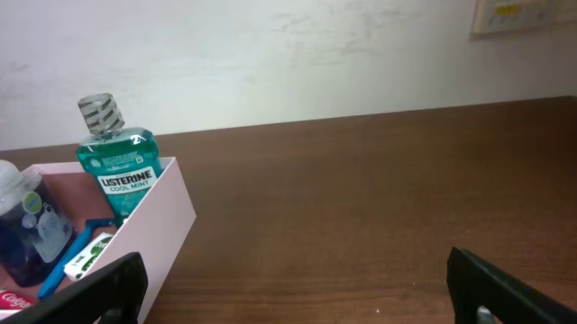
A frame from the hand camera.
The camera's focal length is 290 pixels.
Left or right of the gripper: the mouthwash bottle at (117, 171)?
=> Left, no doubt.
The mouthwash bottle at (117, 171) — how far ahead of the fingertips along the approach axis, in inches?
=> Around 8.0 in forward.
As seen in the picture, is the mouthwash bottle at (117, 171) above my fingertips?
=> Yes.
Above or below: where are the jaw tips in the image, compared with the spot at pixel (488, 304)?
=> In the image, the jaw tips are above the spot at pixel (488, 304).
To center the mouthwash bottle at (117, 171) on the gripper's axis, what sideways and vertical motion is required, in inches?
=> The gripper should go 7.1 in left and 2.6 in down.
